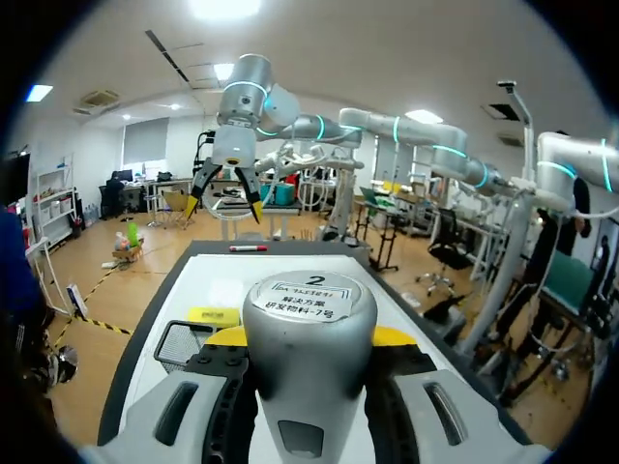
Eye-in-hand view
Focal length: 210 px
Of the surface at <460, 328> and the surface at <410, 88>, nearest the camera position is the surface at <460, 328>.
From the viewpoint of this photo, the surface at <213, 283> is 0.50 m away.
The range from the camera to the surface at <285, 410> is 0.06 m.
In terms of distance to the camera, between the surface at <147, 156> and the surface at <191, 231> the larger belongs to the surface at <147, 156>.
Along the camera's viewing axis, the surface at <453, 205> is 2.91 m out.
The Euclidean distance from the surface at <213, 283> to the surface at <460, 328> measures 1.48 m.
